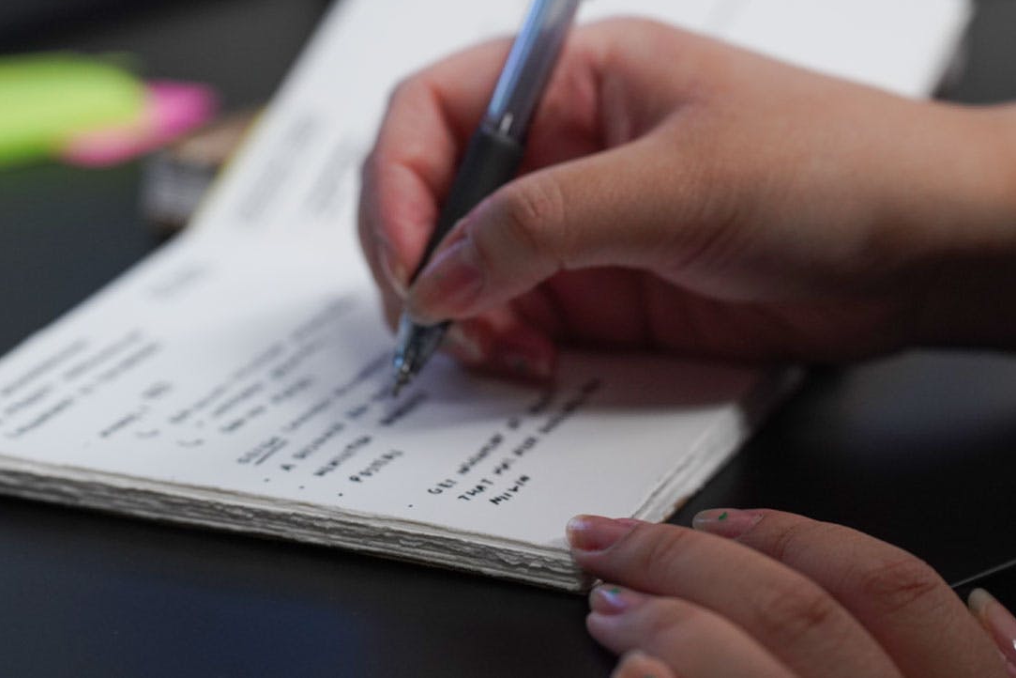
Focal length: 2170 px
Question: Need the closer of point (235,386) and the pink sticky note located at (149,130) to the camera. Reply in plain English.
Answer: Point (235,386) is closer.

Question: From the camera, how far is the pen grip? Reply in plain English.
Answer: 45 centimeters or so.

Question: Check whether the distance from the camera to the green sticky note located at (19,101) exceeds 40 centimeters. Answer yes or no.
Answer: yes

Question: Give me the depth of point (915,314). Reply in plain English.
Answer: That's 46 centimeters.

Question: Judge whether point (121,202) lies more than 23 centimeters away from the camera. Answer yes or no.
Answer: yes

